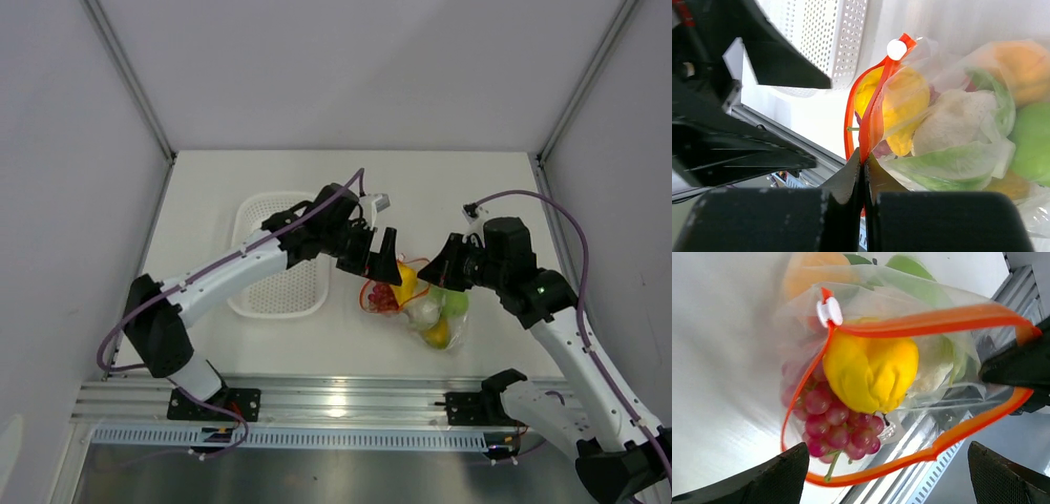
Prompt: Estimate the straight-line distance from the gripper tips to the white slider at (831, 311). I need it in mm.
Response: 79 millimetres

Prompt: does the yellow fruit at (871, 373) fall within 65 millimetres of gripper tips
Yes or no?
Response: Yes

